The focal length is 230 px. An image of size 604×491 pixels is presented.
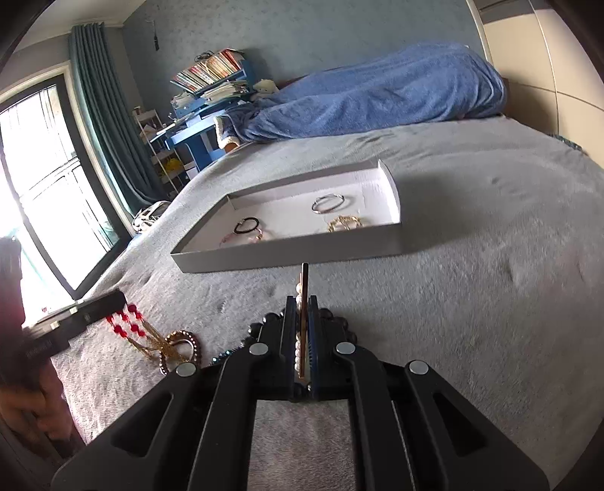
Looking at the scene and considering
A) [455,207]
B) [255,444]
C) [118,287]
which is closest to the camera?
[255,444]

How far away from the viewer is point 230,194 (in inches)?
16.94

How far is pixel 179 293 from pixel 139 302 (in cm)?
8.9

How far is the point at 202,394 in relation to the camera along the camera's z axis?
0.201 feet

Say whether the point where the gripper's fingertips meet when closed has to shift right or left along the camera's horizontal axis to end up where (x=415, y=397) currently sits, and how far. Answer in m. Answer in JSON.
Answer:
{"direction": "right", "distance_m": 0.033}

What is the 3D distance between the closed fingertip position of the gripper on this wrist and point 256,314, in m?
0.093

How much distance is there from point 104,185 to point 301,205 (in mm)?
2132

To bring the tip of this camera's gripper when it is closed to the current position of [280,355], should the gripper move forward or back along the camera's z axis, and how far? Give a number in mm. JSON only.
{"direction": "back", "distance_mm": 53}

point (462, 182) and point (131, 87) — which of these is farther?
point (131, 87)

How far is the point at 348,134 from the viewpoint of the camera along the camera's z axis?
0.861 metres

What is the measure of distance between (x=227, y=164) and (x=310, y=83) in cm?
70.7

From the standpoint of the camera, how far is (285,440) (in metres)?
0.106

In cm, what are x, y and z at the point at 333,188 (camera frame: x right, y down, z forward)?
(5.7, -9.8, 37.4)

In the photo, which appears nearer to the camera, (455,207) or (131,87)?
(455,207)

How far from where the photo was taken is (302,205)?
36.2 cm

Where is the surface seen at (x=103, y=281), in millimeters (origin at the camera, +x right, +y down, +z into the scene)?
(-422, 72, 364)

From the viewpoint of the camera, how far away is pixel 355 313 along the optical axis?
176mm

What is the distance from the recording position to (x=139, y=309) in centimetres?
27.0

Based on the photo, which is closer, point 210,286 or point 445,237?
point 445,237

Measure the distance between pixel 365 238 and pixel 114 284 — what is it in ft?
1.524

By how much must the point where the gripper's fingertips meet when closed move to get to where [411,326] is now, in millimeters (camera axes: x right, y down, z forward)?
(80, 21, 19)

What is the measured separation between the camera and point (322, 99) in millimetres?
903

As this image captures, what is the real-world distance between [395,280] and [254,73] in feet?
6.411

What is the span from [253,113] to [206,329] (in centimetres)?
116.2

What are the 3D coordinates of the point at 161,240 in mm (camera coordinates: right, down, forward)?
(-301, -16, 445)

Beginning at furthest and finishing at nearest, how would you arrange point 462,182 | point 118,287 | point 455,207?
point 118,287 → point 462,182 → point 455,207

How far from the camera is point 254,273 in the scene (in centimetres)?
26.2
